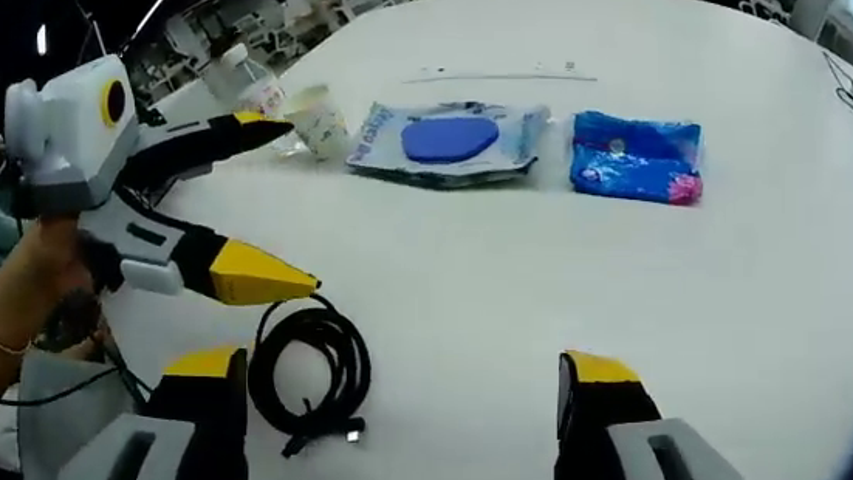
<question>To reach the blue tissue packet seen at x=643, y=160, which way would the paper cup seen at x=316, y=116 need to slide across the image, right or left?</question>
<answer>right</answer>
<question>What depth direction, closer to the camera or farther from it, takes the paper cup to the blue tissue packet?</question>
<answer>closer</answer>
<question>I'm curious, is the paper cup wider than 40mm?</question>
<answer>yes</answer>
